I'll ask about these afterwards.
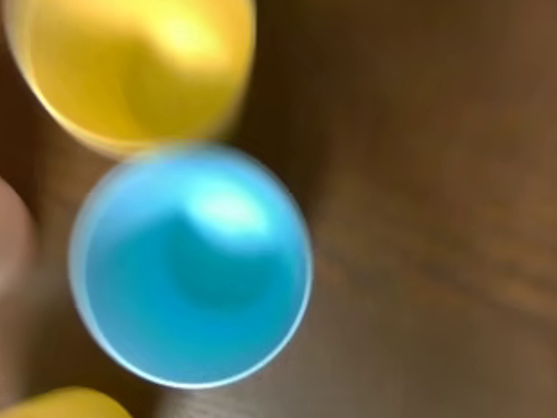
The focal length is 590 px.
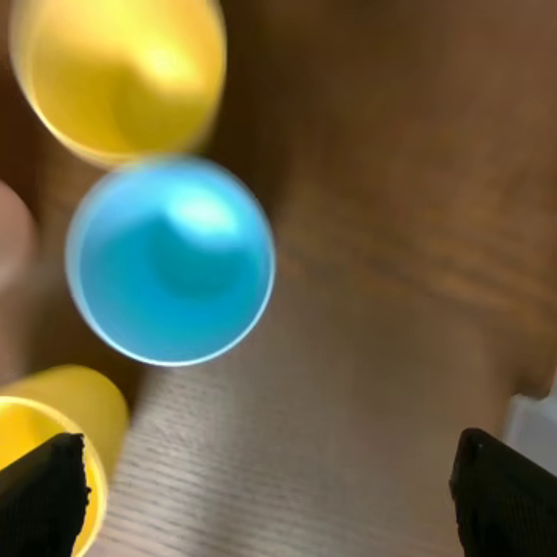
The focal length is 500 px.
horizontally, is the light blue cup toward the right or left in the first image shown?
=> left
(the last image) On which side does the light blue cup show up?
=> left
